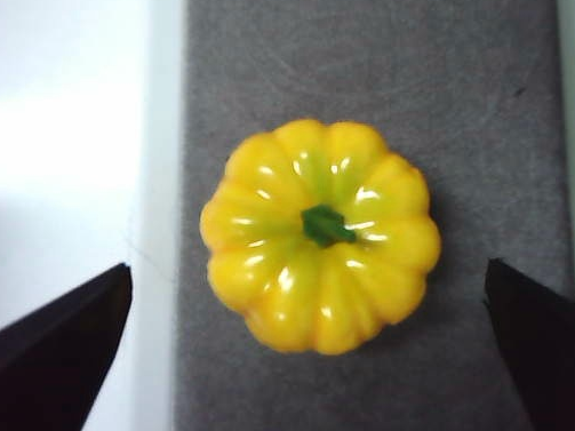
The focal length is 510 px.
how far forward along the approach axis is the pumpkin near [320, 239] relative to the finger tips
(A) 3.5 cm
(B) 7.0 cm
A
